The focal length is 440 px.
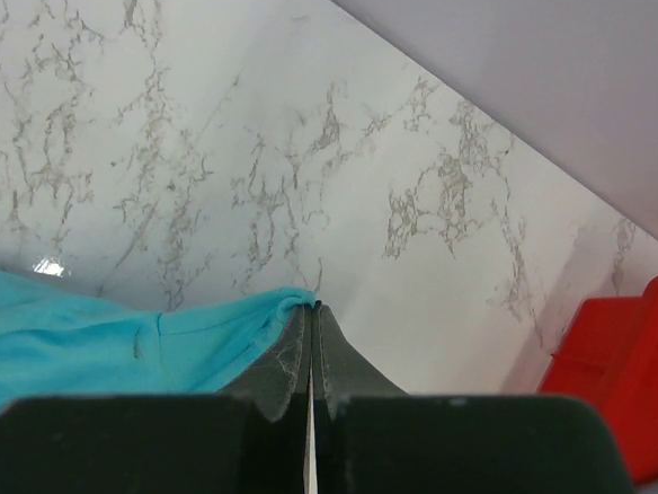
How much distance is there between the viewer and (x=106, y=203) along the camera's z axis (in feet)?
0.879

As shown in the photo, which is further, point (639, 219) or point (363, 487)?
point (639, 219)

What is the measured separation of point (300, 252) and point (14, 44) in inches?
8.48

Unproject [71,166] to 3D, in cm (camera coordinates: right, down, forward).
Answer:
(-15.7, -4.9, 26.4)

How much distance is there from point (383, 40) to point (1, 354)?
317 millimetres

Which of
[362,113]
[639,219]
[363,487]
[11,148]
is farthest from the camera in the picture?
[639,219]

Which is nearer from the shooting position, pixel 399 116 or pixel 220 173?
pixel 220 173

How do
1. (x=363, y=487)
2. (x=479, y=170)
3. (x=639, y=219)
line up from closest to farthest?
(x=363, y=487) → (x=479, y=170) → (x=639, y=219)

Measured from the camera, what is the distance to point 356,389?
0.079 metres

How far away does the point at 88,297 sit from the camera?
23.6cm

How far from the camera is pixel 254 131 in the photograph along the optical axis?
29.5 cm

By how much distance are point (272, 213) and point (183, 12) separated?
0.145 m

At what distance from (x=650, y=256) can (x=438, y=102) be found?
0.738 feet

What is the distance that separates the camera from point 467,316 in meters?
0.325

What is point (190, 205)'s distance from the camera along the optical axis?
281 mm

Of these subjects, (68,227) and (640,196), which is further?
(640,196)

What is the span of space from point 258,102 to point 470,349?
0.757 ft

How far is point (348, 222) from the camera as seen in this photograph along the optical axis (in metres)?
0.307

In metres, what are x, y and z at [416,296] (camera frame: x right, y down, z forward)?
(0.062, 0.035, 0.316)

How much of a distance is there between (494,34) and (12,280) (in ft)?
1.044

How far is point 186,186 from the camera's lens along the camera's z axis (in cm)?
28.1

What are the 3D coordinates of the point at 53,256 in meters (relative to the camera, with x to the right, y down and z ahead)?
(-0.165, 0.006, 0.258)

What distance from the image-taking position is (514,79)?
0.983 feet
